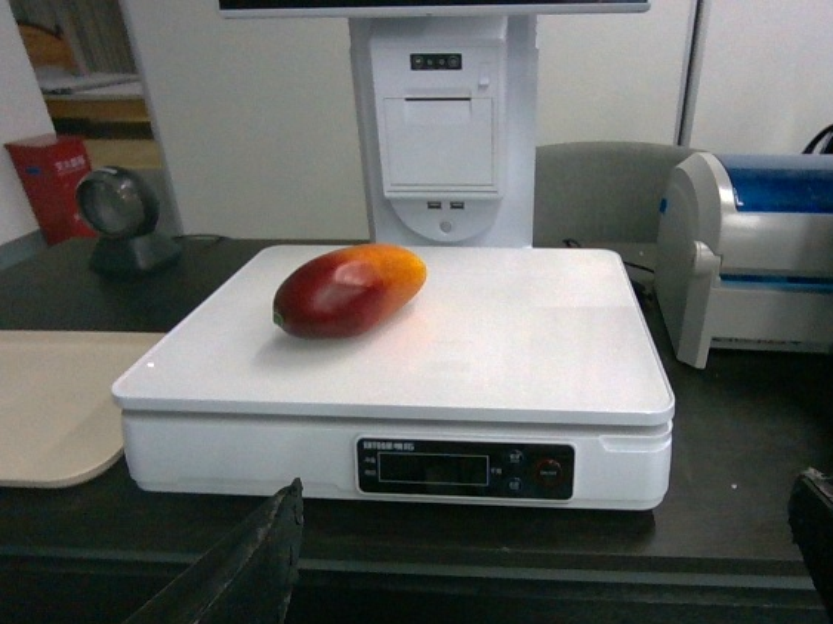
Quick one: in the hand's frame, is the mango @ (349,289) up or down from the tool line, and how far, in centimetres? down: 8.4 centimetres
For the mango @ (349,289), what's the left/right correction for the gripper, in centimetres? left: 10.3 centimetres
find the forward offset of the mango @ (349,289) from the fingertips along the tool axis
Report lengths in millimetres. 295 millimetres
